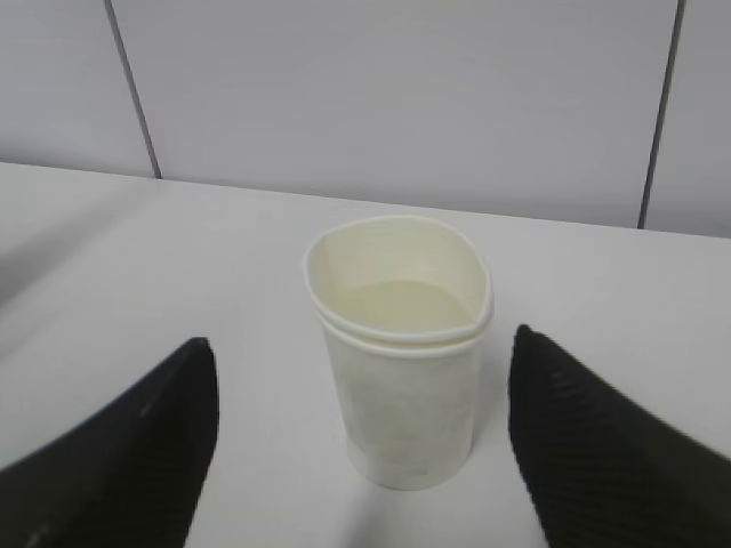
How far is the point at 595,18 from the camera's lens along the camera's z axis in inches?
12.84

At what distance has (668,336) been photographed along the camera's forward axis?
0.280 m

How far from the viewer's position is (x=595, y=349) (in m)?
0.278

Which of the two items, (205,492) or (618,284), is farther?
(618,284)

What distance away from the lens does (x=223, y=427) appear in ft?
0.848

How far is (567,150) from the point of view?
0.373 meters

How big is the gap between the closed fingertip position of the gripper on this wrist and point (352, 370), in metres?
0.068

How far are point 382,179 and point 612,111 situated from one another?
0.169 metres

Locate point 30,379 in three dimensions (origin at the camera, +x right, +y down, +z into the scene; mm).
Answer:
(-180, 67, 300)

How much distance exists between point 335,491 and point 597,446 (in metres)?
0.164

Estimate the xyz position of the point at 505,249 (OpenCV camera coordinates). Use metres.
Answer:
(0.088, -0.002, 0.361)

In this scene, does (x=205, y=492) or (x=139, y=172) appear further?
(x=139, y=172)

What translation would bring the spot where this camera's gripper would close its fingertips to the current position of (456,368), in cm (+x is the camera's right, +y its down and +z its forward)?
(2.9, 1.1, 5.8)

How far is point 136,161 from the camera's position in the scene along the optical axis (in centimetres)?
52.6

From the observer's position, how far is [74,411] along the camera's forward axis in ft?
0.910

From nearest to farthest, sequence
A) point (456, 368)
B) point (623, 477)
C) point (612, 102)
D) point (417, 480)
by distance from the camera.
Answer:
1. point (623, 477)
2. point (456, 368)
3. point (417, 480)
4. point (612, 102)

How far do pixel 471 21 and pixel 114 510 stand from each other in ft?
1.129

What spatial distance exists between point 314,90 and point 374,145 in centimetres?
6.0

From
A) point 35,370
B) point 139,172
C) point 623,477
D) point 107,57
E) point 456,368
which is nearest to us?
point 623,477

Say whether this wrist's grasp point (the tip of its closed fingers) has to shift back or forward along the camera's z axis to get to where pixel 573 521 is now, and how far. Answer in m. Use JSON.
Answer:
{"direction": "back", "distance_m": 0.030}

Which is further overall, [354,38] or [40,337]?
[354,38]

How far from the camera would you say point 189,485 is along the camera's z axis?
10.3 cm

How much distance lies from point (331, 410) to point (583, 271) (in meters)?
0.173

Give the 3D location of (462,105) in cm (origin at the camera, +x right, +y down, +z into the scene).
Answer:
(6.4, -10.1, 38.3)

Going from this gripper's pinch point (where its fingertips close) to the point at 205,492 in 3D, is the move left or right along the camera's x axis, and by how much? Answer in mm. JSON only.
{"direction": "left", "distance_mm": 65}

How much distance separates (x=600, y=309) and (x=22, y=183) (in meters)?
0.525

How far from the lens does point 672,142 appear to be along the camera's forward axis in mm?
347
